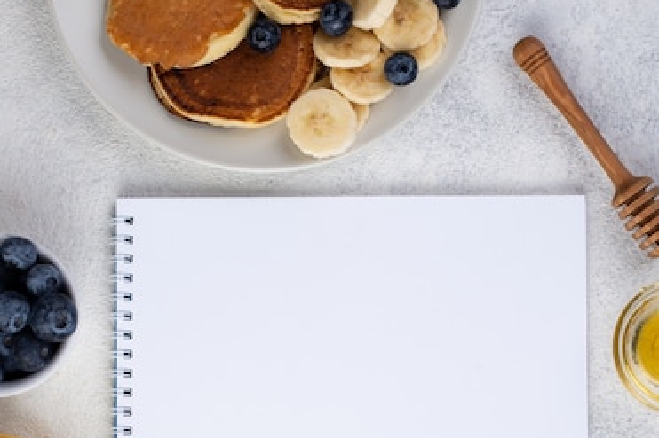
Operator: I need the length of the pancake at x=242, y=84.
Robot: 6.9 centimeters
